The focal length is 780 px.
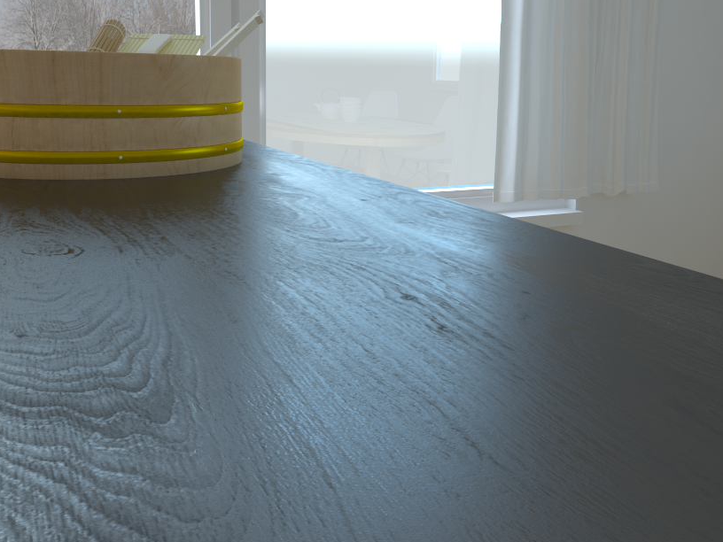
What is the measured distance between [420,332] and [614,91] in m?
2.79

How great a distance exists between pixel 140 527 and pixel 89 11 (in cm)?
228

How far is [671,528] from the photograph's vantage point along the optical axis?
0.23 metres

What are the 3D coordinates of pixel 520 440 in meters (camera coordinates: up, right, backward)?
(-0.06, 0.06, -0.28)

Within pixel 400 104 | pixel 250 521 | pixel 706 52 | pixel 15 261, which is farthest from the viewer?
pixel 706 52

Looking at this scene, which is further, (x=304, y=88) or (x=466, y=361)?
(x=304, y=88)

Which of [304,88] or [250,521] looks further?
[304,88]

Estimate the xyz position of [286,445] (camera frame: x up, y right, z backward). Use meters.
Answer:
(-0.06, -0.03, -0.27)

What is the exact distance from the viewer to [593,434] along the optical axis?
11.1 inches

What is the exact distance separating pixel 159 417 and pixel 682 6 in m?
3.32

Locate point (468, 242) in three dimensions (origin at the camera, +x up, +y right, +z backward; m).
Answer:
(0.02, 0.08, -0.59)

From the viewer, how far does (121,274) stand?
483 millimetres

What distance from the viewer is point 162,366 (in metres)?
0.34

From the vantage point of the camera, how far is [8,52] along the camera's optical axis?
0.82m

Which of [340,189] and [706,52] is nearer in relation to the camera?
[340,189]

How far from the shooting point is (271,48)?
8.15ft

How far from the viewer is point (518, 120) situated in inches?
108

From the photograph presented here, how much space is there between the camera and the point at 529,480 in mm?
251

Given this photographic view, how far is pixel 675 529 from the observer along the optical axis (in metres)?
0.23

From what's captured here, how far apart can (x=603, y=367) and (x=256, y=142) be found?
2250 mm

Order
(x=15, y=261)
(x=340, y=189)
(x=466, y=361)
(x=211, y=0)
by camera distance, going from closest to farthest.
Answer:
(x=466, y=361)
(x=15, y=261)
(x=340, y=189)
(x=211, y=0)

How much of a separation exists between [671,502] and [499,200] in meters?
2.64

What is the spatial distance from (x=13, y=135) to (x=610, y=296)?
67 centimetres
